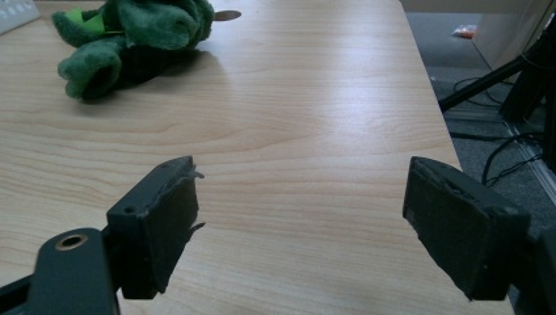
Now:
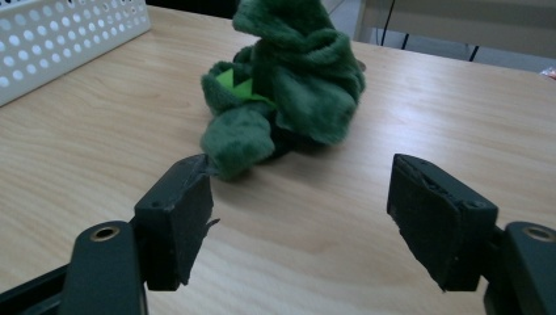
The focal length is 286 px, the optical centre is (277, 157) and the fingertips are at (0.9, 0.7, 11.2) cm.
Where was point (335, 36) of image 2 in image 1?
out of view
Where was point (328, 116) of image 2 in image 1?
[162, 26]
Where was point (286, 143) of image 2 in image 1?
[148, 68]
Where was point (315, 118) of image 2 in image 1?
[150, 29]
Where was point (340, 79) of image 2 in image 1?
[175, 0]
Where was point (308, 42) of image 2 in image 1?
out of view
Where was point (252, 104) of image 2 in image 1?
[109, 38]
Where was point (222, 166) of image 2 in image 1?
[71, 79]
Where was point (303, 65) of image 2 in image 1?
out of view
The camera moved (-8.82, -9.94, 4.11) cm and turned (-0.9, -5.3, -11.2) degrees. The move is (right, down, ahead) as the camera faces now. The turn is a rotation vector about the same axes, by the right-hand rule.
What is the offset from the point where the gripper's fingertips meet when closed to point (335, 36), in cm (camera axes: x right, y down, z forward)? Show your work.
Same point in image 1: out of view, so can't triangulate
Estimated depth: about 20.1 cm
Right of the camera = (x - centre x) * depth / focal length = (335 - 277) * 20.1 / 286 = 4.1 cm
Down from the camera = (y - centre y) * depth / focal length = (36 - 157) * 20.1 / 286 = -8.5 cm
Offset = (right, down, depth) - fingertips = (4.1, -8.5, 20.1) - (0.9, 0.7, 11.2) = (3.2, -9.2, 8.9) cm
Between the fingers? no
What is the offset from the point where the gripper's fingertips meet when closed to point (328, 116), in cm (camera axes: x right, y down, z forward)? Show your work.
Same point in image 1: (162, 26)
Lens distortion: small
Corrected for the turn = (162, 26) rotated by (0.9, 5.3, 11.2) degrees = (218, 7)
Parallax in x = 218 - 328 = -110 px
Pixels from centre = 218 - 277 = -59 px
Depth = (focal length * move right - pixels from centre * move ahead) / parallax = (286 * (-8.82) - (-59) * 4.11) / (-110) = (-2522.52 - (-242.49)) / (-110) = -2280.03 / (-110) = 20.7 cm
Right of the camera = (x - centre x) * depth / focal length = (328 - 277) * 20.7 / 286 = 3.7 cm
Down from the camera = (y - centre y) * depth / focal length = (116 - 157) * 20.7 / 286 = -3.0 cm
Offset = (right, down, depth) - fingertips = (3.7, -3.0, 20.7) - (0.9, 0.7, 11.2) = (2.8, -3.7, 9.5) cm
Between the fingers? no
